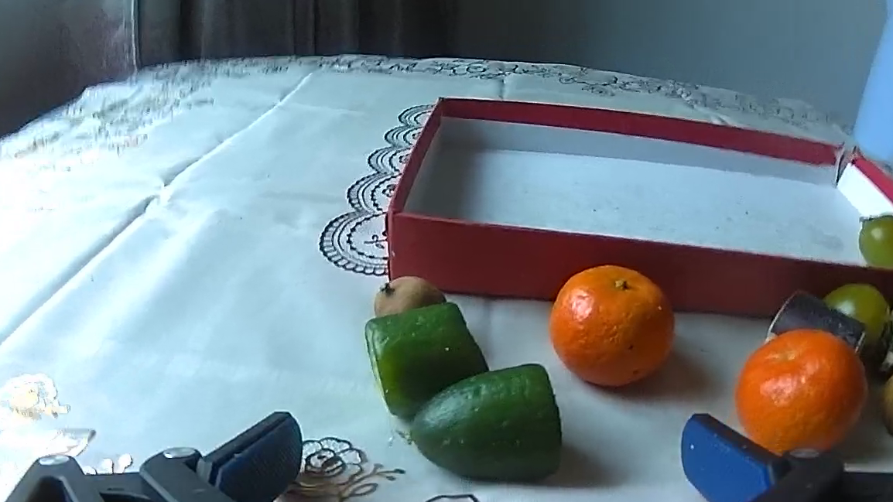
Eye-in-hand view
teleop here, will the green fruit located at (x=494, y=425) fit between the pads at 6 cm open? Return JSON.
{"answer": true}
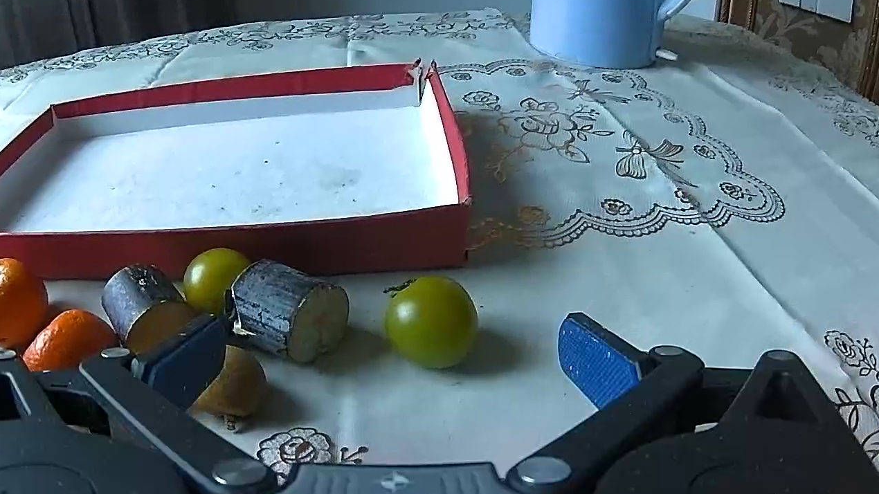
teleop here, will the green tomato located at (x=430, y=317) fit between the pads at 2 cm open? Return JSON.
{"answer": false}
